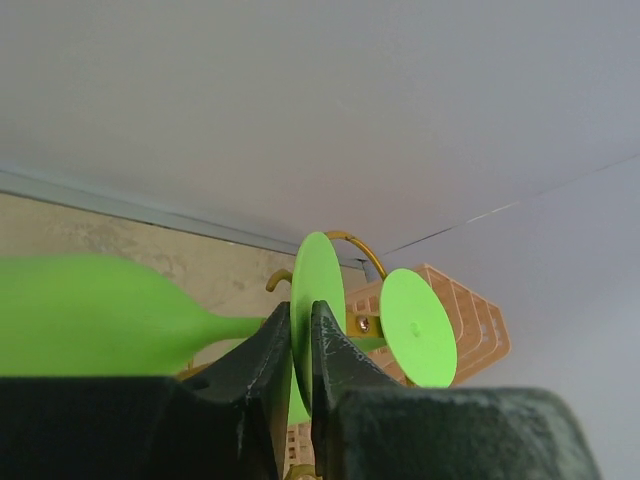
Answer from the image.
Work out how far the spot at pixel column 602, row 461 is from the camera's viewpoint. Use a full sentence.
From the viewpoint of this photo, the spot at pixel column 602, row 461 is 662 mm away.
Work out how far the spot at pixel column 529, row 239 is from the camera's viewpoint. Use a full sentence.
From the viewpoint of this photo, the spot at pixel column 529, row 239 is 780 mm away.
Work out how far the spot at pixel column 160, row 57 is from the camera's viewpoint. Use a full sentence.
From the viewpoint of this photo, the spot at pixel column 160, row 57 is 326 mm away.
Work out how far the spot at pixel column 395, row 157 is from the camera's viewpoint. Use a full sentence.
From the viewpoint of this photo, the spot at pixel column 395, row 157 is 550 mm away.
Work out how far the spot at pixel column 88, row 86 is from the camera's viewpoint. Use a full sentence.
From the viewpoint of this photo, the spot at pixel column 88, row 86 is 338 mm away.
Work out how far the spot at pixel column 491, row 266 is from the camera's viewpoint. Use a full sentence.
From the viewpoint of this photo, the spot at pixel column 491, row 266 is 816 mm away.
